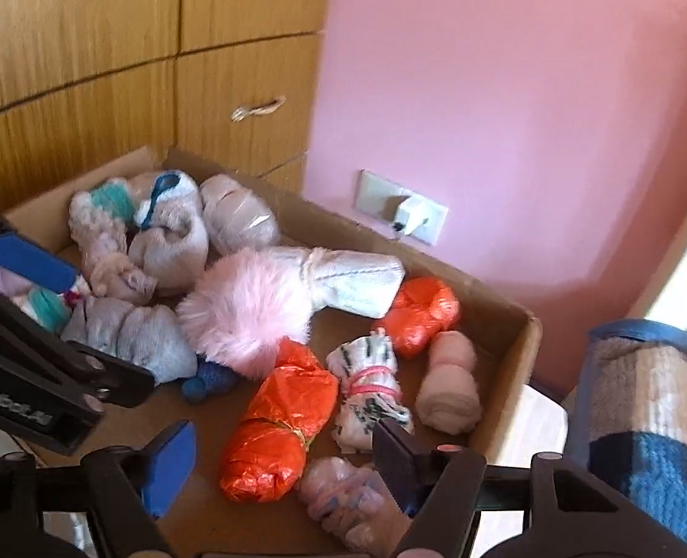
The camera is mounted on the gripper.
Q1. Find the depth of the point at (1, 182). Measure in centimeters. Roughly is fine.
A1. 33 cm

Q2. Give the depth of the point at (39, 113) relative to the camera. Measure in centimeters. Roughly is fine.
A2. 34 cm

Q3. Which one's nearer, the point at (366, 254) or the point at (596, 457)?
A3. The point at (366, 254)

